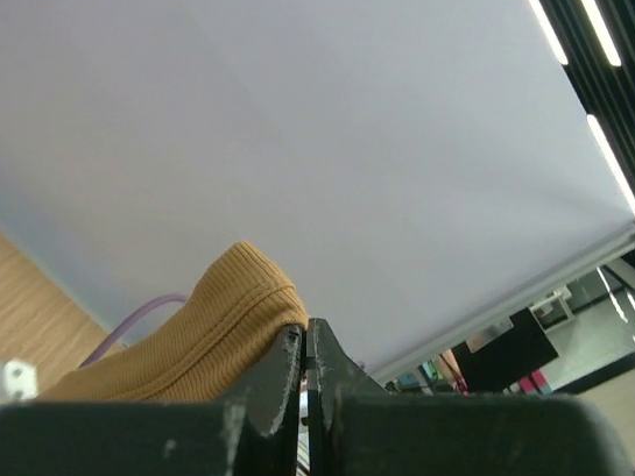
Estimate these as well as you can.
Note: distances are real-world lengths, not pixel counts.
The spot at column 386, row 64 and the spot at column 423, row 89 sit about 73 mm from each other.
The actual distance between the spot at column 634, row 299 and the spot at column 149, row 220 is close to 4318 mm.
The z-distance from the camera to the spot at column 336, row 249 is 860 mm.
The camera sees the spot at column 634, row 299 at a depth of 3871 mm.
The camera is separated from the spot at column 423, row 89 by 747 mm.
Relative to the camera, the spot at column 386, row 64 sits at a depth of 732 mm.
